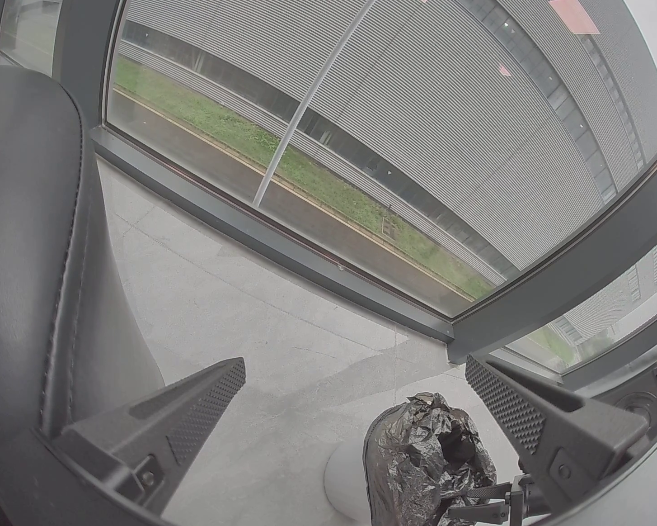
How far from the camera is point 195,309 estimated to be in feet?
1.505

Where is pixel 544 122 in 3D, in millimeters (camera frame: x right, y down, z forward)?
(485, -315, 342)

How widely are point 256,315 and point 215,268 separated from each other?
0.477 ft

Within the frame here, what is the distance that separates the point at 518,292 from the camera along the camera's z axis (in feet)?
1.922

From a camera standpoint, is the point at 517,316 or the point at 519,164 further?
the point at 517,316

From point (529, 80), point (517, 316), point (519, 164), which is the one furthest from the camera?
point (517, 316)

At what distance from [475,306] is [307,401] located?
0.627 metres

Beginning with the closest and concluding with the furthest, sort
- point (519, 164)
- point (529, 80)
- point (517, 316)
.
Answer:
point (529, 80) → point (519, 164) → point (517, 316)

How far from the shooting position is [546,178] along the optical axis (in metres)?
0.409

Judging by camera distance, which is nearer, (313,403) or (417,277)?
(313,403)

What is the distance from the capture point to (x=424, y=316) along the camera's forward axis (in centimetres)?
73.8

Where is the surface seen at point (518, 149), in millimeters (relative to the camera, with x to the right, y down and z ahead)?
(438, -261, 401)

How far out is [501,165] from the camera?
43.5 cm

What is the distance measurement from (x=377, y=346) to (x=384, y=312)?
11.0 cm

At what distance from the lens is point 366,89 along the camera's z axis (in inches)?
16.35

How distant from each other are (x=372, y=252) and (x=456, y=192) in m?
0.286

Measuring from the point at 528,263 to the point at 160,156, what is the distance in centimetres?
114.7

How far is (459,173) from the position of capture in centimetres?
48.1

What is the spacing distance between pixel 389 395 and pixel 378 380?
0.157ft

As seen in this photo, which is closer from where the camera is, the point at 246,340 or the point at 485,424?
the point at 246,340

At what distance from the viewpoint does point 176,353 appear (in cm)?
39.5

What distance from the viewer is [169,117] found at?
539mm

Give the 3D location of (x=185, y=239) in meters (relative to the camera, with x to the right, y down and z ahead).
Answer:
(-0.349, -0.052, 0.526)
